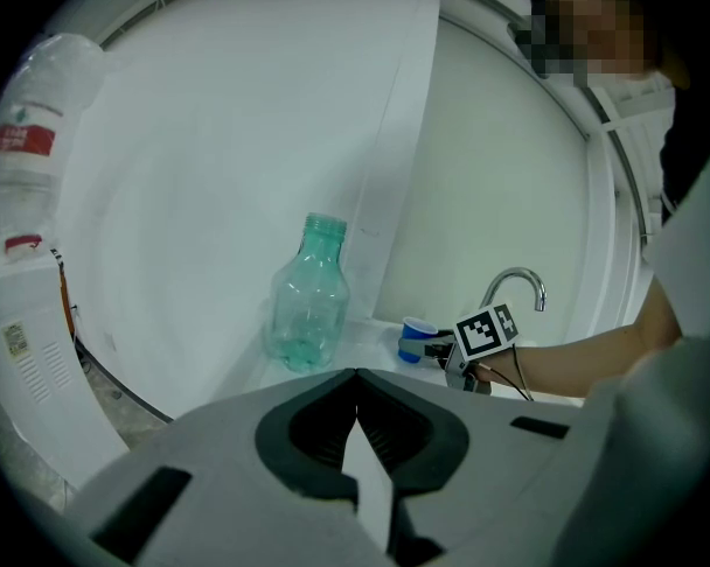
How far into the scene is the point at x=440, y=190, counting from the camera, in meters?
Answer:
approx. 0.514 meters
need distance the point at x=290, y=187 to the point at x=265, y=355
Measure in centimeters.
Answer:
approx. 34.0 centimeters
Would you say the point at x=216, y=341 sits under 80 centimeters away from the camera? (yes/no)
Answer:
yes
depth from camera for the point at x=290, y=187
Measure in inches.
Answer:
approx. 13.4 inches
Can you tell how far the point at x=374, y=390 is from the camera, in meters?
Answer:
approx. 0.083 meters
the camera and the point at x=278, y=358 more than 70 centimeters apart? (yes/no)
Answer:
no
